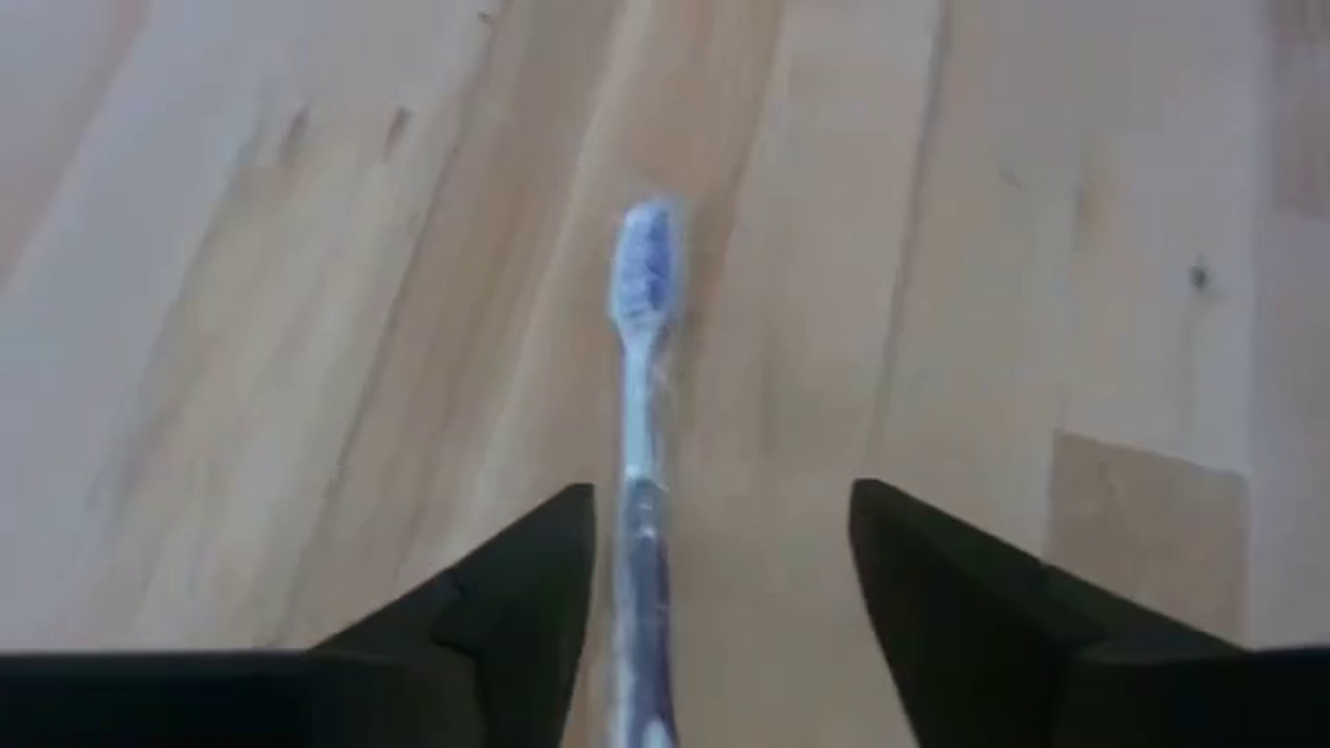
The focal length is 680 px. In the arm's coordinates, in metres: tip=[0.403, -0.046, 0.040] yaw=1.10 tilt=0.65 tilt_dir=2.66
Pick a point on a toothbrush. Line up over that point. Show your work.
Toothbrush: at (649, 252)
Going straight down, the gripper lands at: (713, 524)
Error right in the picture: about -0.015 m
Error up in the picture: about 0.065 m
Picture right, in the arm's axes = (cos(yaw), sin(yaw)) = (cos(1.10), sin(1.10)) = (0.454, 0.891)
Picture up, in the arm's axes = (-sin(yaw), cos(yaw)) = (-0.891, 0.454)
Move = error right * picture right + error up * picture up = -0.015 * (0.454, 0.891) + 0.065 * (-0.891, 0.454) = (-0.065, 0.016) m
New position = tip + move = (0.403, -0.046) + (-0.065, 0.016) = (0.338, -0.030) m
Distance to move = sqrt((-0.065)^2 + 0.016^2) = 0.067 m
Lined up to begin with (within 0.02 m)? 0.067 >= 0.02, so no
